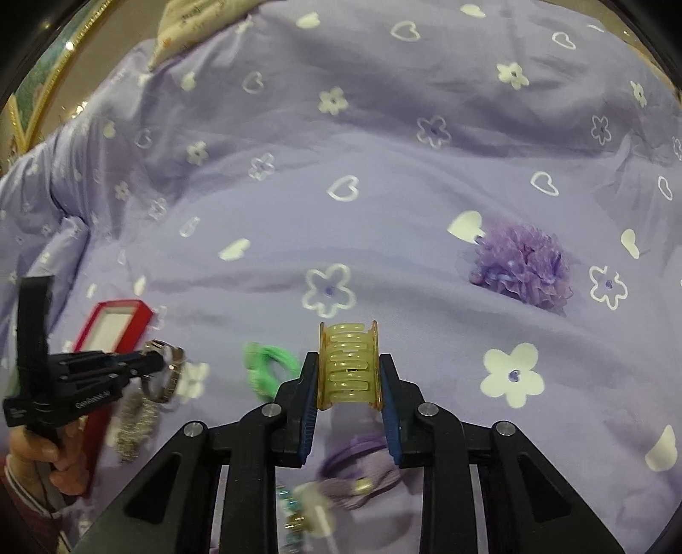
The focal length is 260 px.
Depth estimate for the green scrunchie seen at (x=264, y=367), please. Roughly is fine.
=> 0.17 metres
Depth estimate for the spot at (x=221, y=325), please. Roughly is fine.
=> 0.22 metres
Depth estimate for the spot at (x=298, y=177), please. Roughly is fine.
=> 0.32 metres
